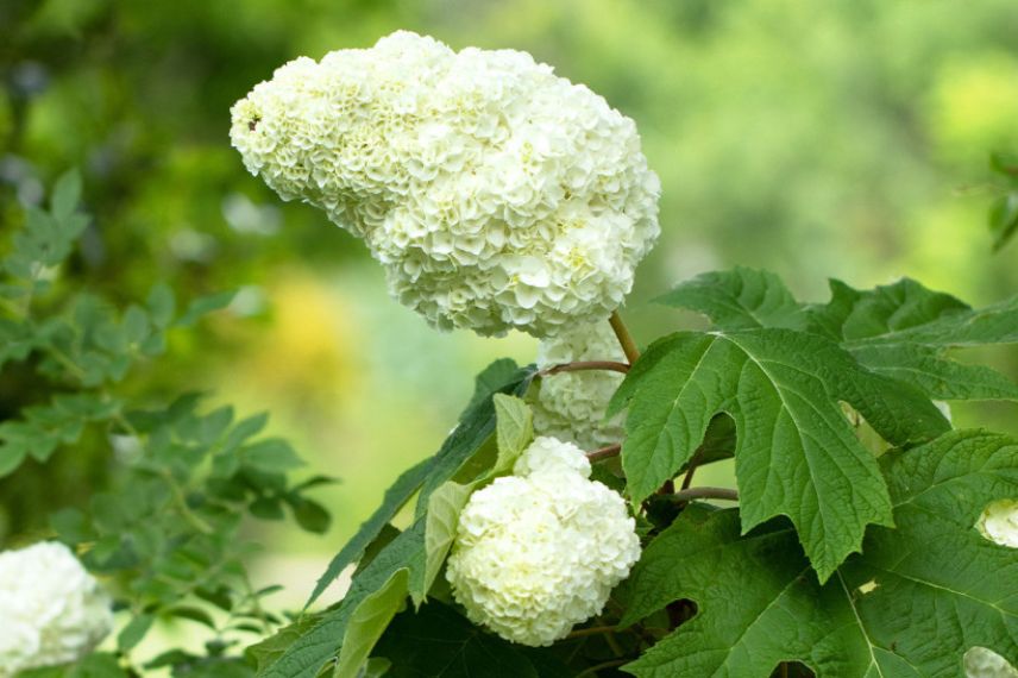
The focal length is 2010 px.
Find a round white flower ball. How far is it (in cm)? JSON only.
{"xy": [462, 177], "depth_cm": 103.8}
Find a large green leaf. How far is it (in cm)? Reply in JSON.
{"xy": [772, 427], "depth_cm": 103.4}
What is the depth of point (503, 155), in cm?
104.8
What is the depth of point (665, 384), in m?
1.047
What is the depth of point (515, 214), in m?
1.035
